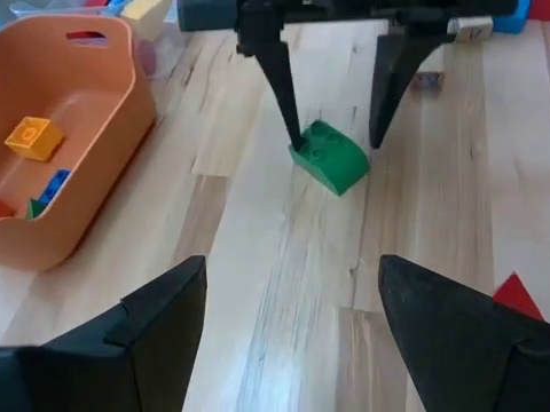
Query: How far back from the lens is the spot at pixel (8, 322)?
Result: ~25.2 cm
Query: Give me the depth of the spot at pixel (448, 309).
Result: ~7.5 cm
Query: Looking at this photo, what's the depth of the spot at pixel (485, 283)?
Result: ~21.6 cm
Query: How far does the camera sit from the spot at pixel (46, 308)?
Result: ~25.2 cm
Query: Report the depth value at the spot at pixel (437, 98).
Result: ~29.1 cm
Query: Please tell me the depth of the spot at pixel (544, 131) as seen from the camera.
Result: ~26.1 cm
